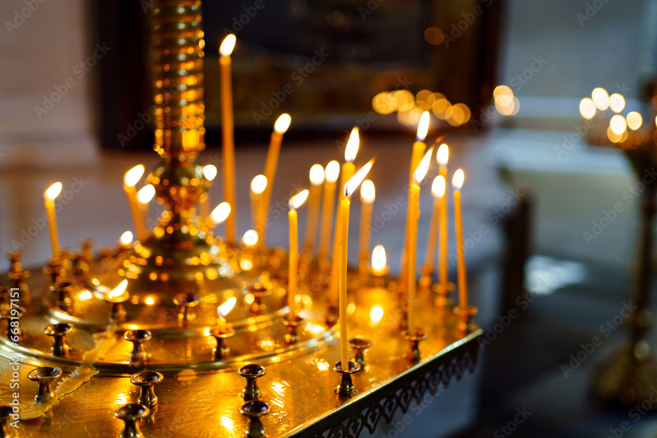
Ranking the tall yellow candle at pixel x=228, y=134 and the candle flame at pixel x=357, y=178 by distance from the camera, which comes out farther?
The tall yellow candle.
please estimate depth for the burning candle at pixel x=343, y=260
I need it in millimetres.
Close to 587 mm.
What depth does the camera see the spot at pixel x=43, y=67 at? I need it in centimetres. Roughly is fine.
Around 102 cm.
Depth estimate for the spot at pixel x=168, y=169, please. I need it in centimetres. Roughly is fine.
Approximately 69 cm.
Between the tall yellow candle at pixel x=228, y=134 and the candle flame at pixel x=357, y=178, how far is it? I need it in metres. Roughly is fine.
approx 0.23 m
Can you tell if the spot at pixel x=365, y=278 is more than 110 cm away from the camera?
no
